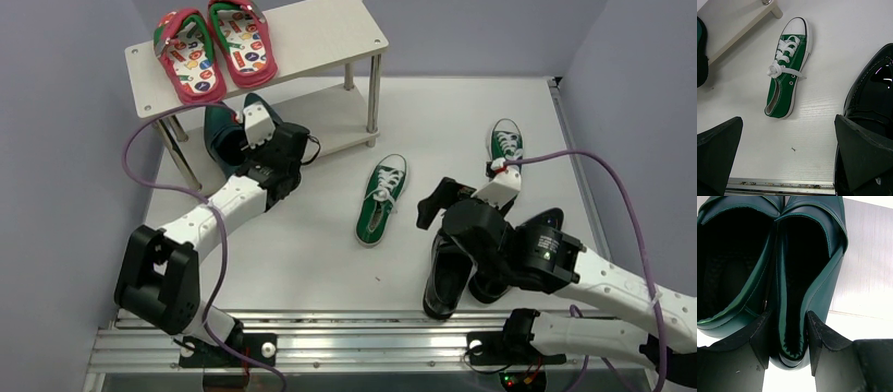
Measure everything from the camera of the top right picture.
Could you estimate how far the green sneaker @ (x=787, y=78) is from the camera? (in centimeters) 36.0 cm
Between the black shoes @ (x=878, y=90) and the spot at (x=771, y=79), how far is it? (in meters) 0.229 m
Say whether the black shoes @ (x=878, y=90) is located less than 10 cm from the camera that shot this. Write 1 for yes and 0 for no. 0
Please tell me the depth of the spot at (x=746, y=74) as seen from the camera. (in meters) 0.484 m
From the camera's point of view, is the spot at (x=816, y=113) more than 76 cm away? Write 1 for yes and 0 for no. 0
